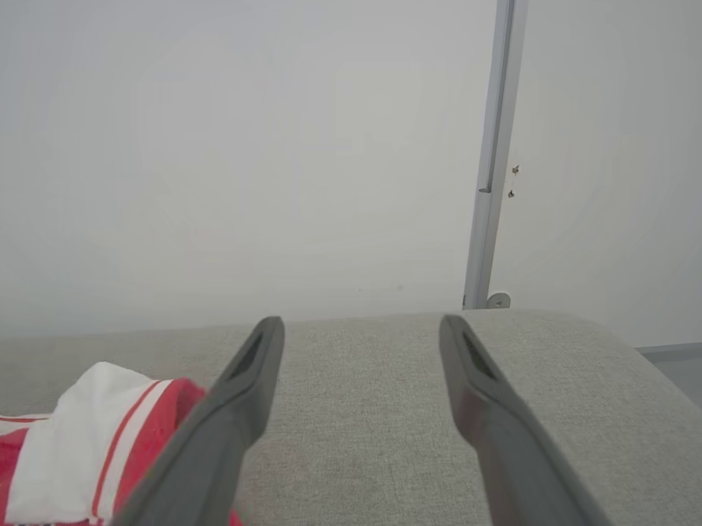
Camera-to-pixel (535,439) range?
A: 2.6 inches
B: 9.3 inches
C: 5.0 inches
D: 17.5 inches
A: 2.6 inches
Kindly provide the distance between pixel (535,439) and pixel (70,338).
A: 31.6 inches
B: 20.1 inches
C: 12.7 inches
B: 20.1 inches
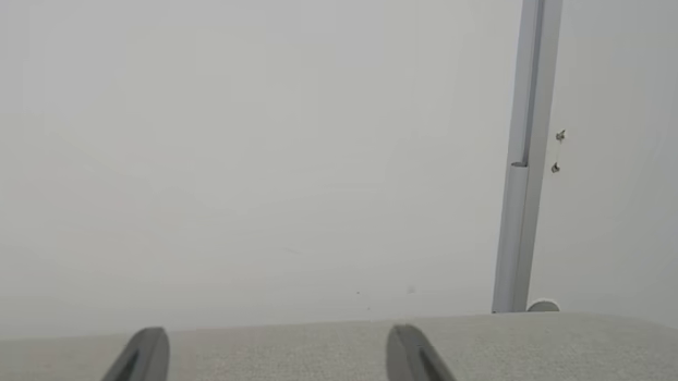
Camera-to-pixel (184,59) range?
A: 36.8 inches
B: 22.5 inches
B: 22.5 inches
Kindly provide the distance between pixel (477,74) and pixel (122,292).
A: 60.9 inches
B: 33.9 inches
C: 18.9 inches
D: 10.5 inches
C: 18.9 inches
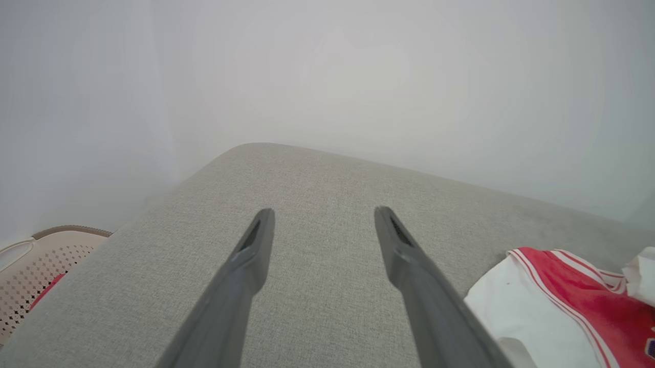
Camera-to-pixel (543,327) range?
A: 52.8 inches
B: 9.3 inches
C: 29.6 inches
D: 16.6 inches
B: 9.3 inches
Kindly provide the distance between pixel (265,303) and pixel (543,327).
A: 5.1 inches
B: 10.7 inches
B: 10.7 inches
